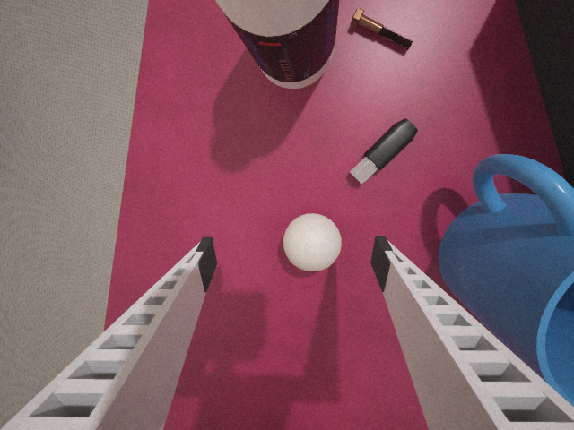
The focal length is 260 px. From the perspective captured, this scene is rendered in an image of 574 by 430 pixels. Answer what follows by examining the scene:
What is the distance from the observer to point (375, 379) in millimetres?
215

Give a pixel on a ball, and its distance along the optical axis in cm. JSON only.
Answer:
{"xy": [312, 242], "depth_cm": 15.9}

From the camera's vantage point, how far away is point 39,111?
1.164 metres

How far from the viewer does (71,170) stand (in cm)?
120.0

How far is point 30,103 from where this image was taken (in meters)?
1.163

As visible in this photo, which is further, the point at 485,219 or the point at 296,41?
the point at 485,219

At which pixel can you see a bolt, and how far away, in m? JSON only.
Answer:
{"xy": [378, 29], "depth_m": 0.160}

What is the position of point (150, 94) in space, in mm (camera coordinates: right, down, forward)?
(-103, -91, 195)

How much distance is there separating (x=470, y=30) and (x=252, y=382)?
312mm

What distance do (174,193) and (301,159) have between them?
0.348 feet

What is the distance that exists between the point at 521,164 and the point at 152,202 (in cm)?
23.5

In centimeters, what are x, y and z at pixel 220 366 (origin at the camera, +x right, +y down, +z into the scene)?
(-6.1, 13.8, 23.5)

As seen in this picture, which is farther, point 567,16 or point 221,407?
point 221,407

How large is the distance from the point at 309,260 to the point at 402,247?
77 millimetres

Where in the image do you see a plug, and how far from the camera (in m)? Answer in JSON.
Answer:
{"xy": [385, 150], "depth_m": 0.169}

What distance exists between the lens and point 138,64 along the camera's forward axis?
1062 millimetres

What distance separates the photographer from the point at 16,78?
3.768ft

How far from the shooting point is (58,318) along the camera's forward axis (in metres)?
1.382

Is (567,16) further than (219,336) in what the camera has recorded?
No

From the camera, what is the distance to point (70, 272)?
1314 mm

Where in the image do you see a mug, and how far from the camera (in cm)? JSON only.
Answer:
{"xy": [518, 265], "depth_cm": 11.7}
